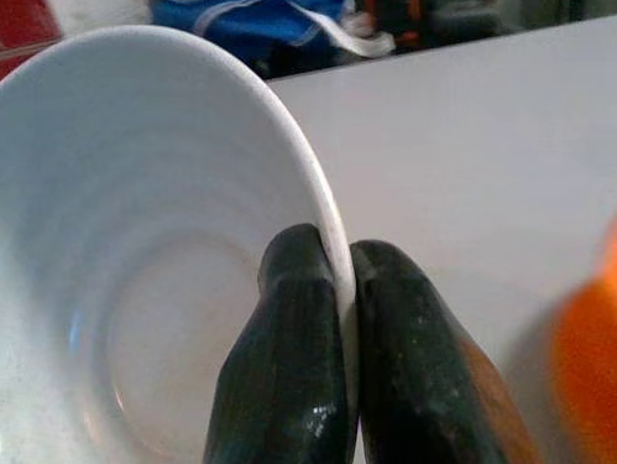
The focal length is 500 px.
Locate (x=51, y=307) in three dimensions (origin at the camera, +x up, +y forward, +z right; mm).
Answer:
(-24, 156, -80)

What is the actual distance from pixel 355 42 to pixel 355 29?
2.16 inches

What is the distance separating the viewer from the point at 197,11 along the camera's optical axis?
70.9cm

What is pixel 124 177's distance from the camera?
0.145 metres

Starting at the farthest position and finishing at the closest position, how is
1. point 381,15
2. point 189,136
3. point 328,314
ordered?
point 381,15, point 189,136, point 328,314

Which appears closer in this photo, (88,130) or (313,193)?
(313,193)

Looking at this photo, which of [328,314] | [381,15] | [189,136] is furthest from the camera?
[381,15]

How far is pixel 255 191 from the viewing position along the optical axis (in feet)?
0.411

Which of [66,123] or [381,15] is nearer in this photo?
[66,123]

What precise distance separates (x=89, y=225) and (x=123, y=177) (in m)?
0.020

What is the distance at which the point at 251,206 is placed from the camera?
0.129 meters

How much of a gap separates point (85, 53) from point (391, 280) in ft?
0.301

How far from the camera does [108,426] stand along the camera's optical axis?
0.485 ft

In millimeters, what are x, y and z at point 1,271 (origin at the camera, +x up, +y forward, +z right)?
(-12, 152, -94)

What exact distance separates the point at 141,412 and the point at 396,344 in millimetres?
107

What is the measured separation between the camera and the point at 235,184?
130mm

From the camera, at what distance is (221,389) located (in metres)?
0.064

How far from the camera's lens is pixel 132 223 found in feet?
0.494

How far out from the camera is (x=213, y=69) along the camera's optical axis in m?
0.101

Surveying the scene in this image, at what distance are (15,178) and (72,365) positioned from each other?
0.059m

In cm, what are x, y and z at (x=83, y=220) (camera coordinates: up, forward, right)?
(0.3, 15.2, -6.9)

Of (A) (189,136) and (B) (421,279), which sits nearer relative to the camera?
(B) (421,279)

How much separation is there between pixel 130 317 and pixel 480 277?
17.3cm
